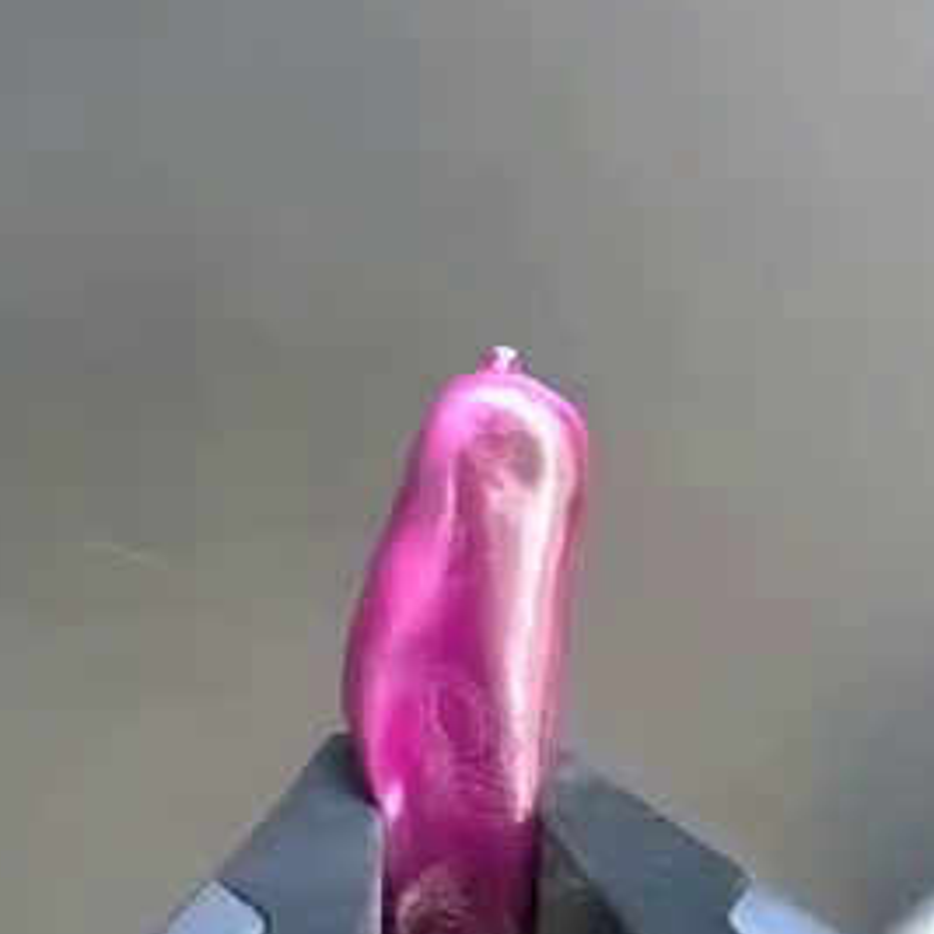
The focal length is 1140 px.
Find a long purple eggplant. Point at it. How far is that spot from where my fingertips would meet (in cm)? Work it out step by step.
Where the fingertips would meet: pixel (473, 802), depth ≈ 10.9 cm
Long purple eggplant: pixel (453, 676), depth ≈ 9.0 cm
Forward = object depth − fingertip depth = 9.0 − 10.9 = -1.9 cm
Right of the fingertips ≈ -0.3 cm
Down from the fingertips ≈ -1.3 cm
Distance = √(forward² + right² + down²) = √((-1.9)² + (-0.3)² + (-1.3)²) = 2.3 cm
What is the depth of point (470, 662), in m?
0.09
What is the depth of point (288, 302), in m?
0.20
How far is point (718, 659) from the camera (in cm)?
22.9
